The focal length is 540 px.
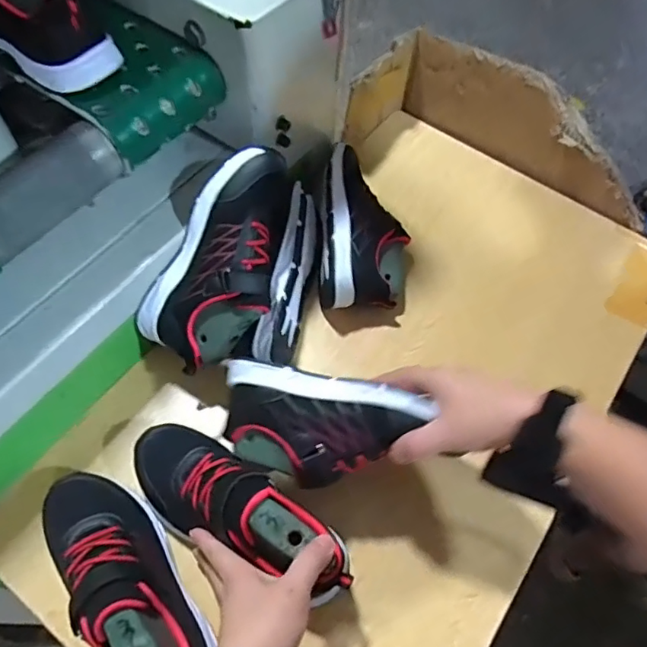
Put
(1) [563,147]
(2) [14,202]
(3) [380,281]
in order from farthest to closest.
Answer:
1. (1) [563,147]
2. (3) [380,281]
3. (2) [14,202]

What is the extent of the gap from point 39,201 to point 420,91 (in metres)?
0.601

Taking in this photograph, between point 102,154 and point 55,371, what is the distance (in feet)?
0.700

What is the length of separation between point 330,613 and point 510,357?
341 mm

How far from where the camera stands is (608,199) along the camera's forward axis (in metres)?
0.766

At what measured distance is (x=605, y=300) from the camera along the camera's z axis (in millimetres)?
709

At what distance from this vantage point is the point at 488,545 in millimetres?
552

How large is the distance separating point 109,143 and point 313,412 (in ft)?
1.000

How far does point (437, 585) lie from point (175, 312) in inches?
15.03

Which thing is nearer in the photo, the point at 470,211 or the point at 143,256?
the point at 143,256

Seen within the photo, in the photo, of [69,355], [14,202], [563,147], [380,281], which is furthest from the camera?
[563,147]

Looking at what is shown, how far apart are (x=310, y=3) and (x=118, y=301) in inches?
14.04

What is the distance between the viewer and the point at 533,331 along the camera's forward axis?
673 millimetres

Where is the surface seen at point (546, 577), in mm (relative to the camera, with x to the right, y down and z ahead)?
(498, 566, 1208)

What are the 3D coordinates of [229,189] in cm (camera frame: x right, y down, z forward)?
(-9.7, -13.8, 55.9)

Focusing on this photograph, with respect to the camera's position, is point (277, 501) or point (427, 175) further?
point (427, 175)

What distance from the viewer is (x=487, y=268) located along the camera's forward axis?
2.416 ft

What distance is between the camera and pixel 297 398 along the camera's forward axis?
507 millimetres

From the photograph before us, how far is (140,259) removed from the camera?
0.572 meters

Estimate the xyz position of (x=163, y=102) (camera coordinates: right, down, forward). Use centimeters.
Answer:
(-15.1, -20.8, 51.1)

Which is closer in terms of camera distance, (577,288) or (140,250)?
(140,250)

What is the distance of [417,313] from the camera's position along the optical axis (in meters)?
0.693

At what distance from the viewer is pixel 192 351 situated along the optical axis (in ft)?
1.882
